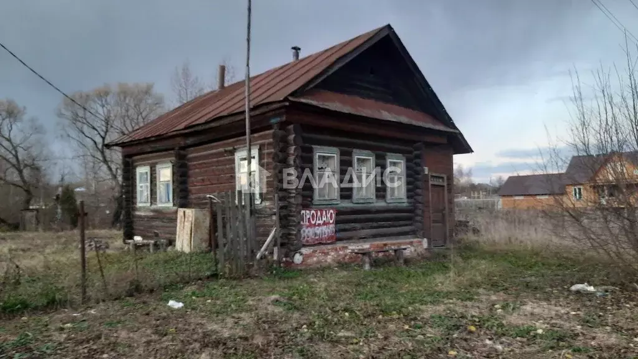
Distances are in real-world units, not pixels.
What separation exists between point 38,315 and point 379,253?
772 centimetres

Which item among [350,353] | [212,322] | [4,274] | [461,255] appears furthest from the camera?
[461,255]

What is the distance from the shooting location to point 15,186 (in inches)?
1357

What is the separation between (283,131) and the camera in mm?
10352

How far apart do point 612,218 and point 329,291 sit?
5087 mm

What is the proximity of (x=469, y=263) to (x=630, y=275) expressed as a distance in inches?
146

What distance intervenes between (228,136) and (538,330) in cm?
877

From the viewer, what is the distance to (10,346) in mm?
4973

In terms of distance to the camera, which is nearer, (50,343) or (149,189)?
(50,343)

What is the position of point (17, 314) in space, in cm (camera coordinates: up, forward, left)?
(-187, 636, 419)

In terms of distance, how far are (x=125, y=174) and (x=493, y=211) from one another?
16.9 meters

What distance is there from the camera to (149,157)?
1533 centimetres

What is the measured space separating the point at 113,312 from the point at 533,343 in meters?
5.43

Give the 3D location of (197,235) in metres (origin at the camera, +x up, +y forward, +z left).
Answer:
(-1.51, 12.26, 3.26)

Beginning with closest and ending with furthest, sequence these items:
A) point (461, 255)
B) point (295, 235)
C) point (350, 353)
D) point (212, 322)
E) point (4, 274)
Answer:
1. point (350, 353)
2. point (212, 322)
3. point (4, 274)
4. point (295, 235)
5. point (461, 255)

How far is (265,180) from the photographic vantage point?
1091 centimetres

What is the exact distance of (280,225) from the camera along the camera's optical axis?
10219 millimetres

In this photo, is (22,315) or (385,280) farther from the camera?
(385,280)

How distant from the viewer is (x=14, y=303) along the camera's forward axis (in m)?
6.45

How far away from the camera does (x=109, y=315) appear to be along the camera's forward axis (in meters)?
6.28

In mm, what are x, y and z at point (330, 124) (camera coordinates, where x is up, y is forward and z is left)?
(1303, 10836, -272)

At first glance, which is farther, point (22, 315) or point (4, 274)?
point (4, 274)

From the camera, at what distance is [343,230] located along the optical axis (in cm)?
1144
